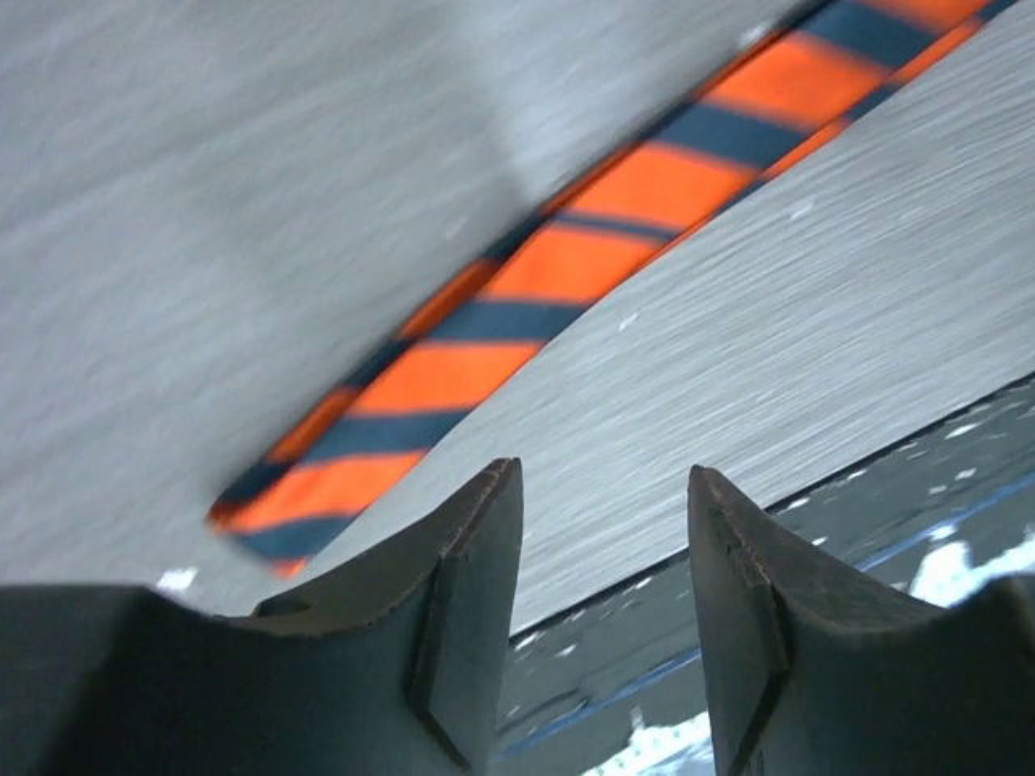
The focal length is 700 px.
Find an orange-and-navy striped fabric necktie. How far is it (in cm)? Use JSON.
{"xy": [840, 55], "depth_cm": 22.9}
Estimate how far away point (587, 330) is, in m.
0.258
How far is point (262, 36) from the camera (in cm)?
19.0
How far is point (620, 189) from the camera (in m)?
0.226
